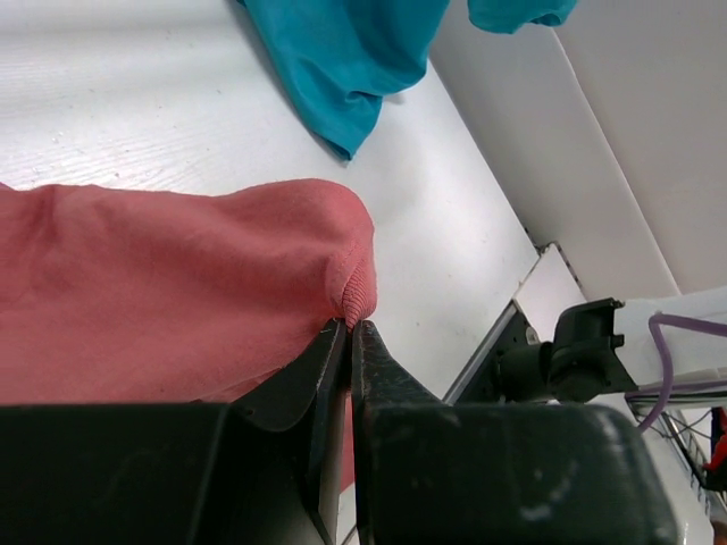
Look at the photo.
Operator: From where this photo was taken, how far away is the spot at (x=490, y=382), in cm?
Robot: 48.9 cm
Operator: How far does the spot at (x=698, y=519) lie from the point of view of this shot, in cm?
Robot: 77.7 cm
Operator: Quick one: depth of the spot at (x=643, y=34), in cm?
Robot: 54.2 cm
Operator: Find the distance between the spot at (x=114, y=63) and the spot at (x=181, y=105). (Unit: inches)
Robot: 2.0 in
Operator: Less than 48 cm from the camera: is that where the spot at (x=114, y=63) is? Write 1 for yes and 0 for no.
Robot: 1
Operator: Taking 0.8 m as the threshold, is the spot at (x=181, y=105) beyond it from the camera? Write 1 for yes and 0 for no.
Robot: 0
